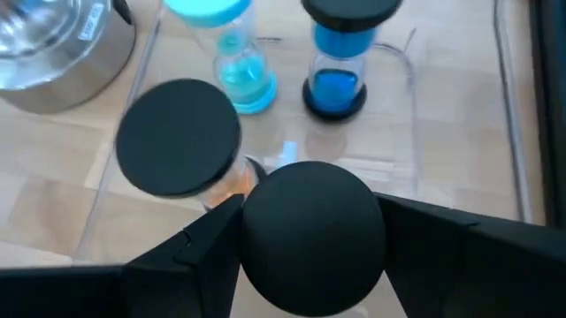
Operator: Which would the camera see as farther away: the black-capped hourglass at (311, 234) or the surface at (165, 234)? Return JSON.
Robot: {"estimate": "surface at (165, 234)"}
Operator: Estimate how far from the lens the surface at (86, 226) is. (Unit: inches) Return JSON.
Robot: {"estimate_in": 8.0}
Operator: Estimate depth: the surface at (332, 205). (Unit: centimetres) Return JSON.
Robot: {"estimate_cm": 8.6}
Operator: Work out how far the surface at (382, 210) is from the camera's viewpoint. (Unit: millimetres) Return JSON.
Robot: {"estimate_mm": 90}
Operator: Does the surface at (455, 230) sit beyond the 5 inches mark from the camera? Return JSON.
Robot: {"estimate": false}
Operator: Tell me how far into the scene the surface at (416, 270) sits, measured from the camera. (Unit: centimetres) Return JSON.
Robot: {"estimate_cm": 7.4}
